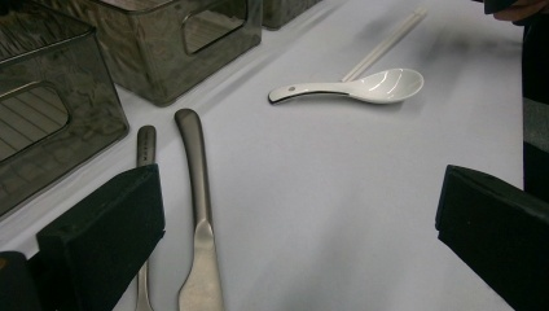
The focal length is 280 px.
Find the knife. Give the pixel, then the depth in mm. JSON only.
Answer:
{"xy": [197, 195], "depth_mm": 178}

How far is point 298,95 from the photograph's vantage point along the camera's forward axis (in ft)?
0.809

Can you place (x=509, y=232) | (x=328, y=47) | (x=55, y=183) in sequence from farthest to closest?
(x=328, y=47) > (x=55, y=183) > (x=509, y=232)

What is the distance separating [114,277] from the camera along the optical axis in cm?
6.5

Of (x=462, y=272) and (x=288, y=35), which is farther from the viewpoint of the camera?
(x=288, y=35)

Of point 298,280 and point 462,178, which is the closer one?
point 462,178

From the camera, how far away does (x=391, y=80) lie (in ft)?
0.834

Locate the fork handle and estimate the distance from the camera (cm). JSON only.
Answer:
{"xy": [145, 147], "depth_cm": 20.1}

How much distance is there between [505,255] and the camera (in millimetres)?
65

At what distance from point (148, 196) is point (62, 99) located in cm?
12.8

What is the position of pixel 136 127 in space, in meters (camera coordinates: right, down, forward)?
(-0.107, -0.022, 0.217)

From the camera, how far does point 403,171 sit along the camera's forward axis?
0.204 meters

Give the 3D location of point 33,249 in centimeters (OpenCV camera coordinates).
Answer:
(-13.1, 5.1, 15.1)

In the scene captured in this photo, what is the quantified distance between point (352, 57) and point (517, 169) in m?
0.181

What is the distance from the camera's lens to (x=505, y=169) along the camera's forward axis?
21.1 centimetres

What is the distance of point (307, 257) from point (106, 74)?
0.546ft

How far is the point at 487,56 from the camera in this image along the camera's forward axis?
0.326 m

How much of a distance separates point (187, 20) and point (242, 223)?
0.155m

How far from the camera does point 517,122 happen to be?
24.9 centimetres
